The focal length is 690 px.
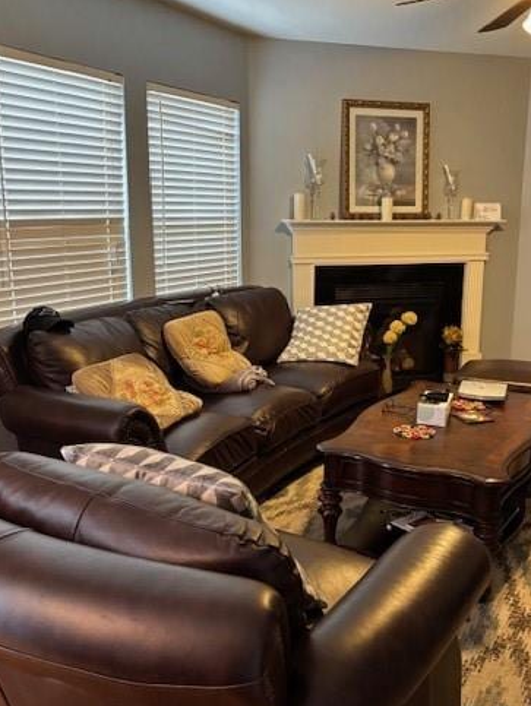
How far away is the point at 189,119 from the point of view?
442cm

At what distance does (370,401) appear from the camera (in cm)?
414

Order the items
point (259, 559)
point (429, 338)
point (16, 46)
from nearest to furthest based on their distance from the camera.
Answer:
point (259, 559) → point (16, 46) → point (429, 338)

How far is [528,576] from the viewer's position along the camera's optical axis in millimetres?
2615

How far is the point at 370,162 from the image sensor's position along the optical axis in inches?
199

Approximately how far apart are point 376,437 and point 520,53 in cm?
363

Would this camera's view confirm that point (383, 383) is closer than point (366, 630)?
No

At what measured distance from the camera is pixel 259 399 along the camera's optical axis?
3336mm

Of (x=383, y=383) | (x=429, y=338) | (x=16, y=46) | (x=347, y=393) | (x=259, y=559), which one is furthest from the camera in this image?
(x=429, y=338)

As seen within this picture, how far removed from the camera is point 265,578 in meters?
1.16

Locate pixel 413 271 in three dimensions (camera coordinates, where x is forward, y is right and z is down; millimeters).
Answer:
(5273, 1149, -637)

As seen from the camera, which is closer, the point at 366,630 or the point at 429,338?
the point at 366,630

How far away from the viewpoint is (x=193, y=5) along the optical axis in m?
4.04

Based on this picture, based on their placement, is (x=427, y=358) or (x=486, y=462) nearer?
(x=486, y=462)

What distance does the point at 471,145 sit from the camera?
203 inches

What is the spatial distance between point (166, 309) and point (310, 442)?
106cm

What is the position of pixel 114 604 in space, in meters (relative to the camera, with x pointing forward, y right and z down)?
(1.01, -0.22, 0.36)

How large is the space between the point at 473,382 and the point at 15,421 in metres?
2.14

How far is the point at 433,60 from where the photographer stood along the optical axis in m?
5.00

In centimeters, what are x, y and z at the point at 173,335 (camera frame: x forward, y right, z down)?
(351, -47, -9)

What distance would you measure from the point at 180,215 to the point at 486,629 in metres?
3.09

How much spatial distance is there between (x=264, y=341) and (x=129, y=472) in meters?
2.64

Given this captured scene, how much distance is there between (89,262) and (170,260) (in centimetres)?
72
